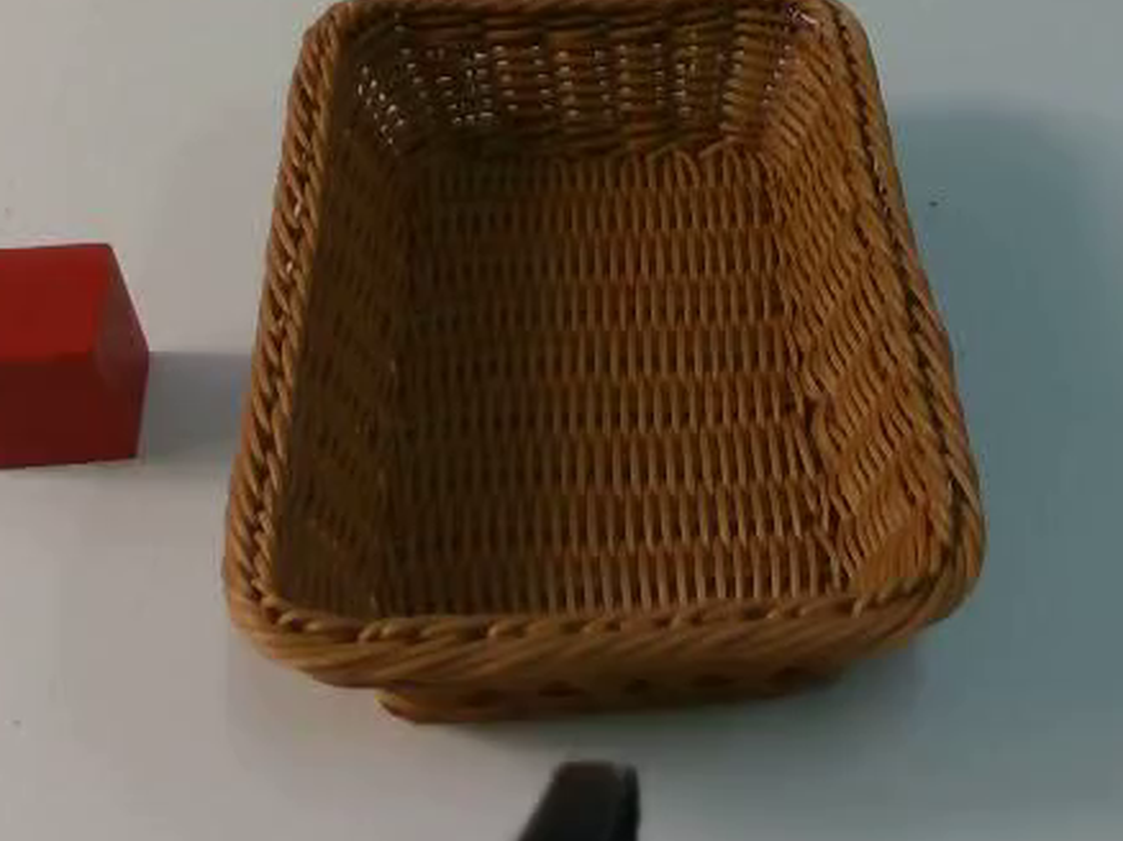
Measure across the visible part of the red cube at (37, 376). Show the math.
Real size ~ 6.8 cm
Endpoints: (30, 249), (43, 464)
Size in the image = sqrt((43 - 30)**2 + (464 - 249)**2) = 215 px
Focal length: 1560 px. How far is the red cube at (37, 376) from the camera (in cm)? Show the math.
Depth = focal length * real size / size in the image = 1560 * 6.8 / 215 = 49.3 cm
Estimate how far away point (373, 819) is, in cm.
42.5
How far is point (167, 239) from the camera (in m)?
0.57
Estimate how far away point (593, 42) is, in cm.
57.9
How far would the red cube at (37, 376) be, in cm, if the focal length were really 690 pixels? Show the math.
Depth = focal length * real size / size in the image = 690 * 6.8 / 215 = 21.8 cm
